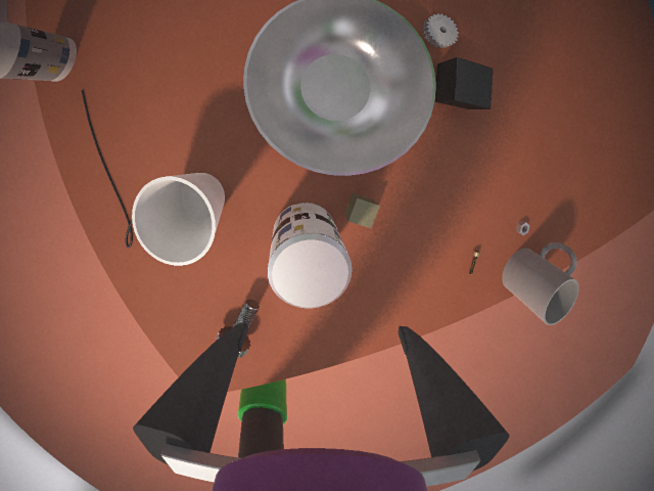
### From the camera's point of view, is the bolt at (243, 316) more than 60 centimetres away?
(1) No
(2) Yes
1

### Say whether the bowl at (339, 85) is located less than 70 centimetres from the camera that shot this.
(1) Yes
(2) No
1

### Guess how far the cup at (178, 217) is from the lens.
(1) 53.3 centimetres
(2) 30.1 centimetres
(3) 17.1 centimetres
2

